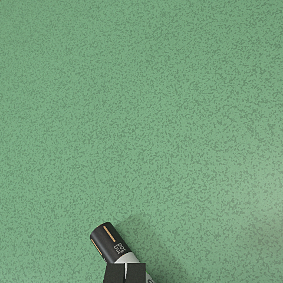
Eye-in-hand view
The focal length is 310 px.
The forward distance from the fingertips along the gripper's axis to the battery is 2.8 cm.
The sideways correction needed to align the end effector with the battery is 0.9 cm left.
